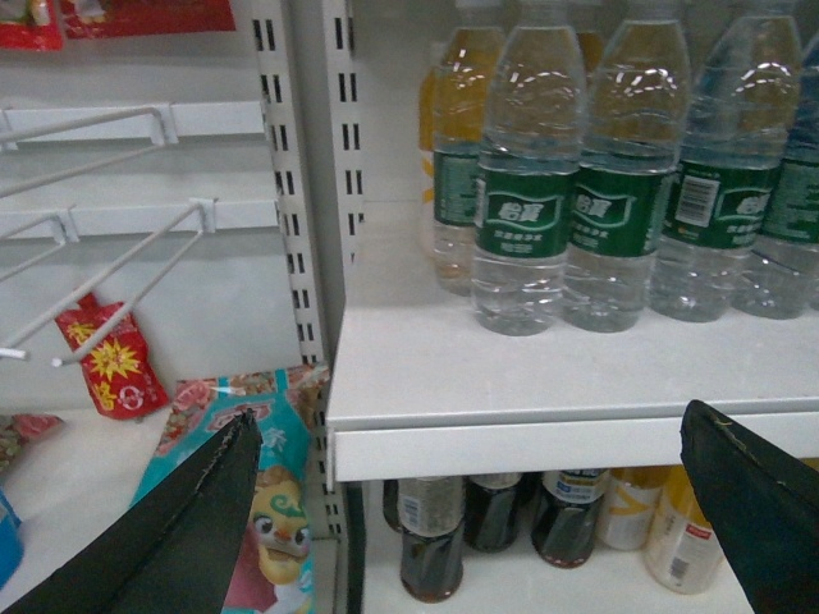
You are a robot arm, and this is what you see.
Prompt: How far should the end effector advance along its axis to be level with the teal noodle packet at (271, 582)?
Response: 18.2 cm.

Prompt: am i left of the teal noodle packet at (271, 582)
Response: No

